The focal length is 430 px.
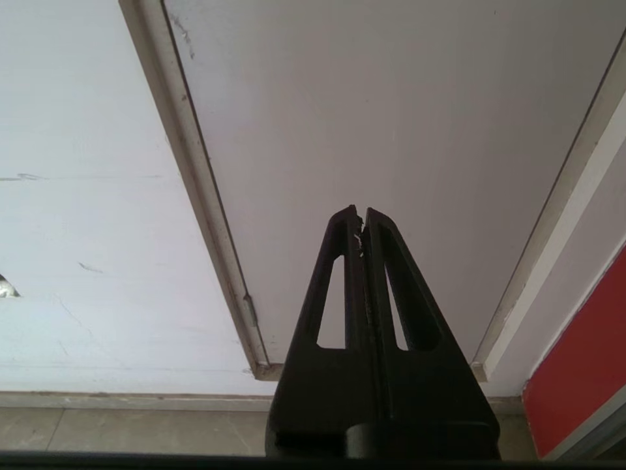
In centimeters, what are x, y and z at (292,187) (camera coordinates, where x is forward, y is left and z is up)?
(63.6, 3.1, 7.1)

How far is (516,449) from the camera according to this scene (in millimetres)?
1056

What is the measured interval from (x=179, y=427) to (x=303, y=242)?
74.7 cm

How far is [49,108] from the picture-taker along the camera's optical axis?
52.0cm

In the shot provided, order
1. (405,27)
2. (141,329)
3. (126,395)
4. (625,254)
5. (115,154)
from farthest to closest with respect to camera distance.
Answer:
(126,395)
(141,329)
(625,254)
(115,154)
(405,27)

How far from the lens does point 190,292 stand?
0.791m

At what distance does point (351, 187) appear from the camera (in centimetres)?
63.2

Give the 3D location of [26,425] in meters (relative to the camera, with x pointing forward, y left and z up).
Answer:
(1.178, 0.790, -0.526)

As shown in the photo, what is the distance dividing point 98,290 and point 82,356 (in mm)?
301

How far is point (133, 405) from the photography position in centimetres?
116.8

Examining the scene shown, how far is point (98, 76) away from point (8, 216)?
0.325 meters

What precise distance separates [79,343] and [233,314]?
0.384 meters

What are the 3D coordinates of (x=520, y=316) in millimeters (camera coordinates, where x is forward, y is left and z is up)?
(812, -401, -157)

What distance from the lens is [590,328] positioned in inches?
28.57

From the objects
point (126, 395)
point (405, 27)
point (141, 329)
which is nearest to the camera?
point (405, 27)

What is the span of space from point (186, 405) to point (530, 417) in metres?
0.867

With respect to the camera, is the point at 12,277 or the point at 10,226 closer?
the point at 10,226

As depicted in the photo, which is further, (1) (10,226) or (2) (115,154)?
(1) (10,226)

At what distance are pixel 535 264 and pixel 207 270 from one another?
57.4 cm

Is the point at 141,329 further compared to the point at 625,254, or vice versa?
the point at 141,329

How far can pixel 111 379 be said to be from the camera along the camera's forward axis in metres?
1.090

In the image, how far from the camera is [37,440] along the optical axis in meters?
1.148

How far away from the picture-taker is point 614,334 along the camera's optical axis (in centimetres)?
66.1
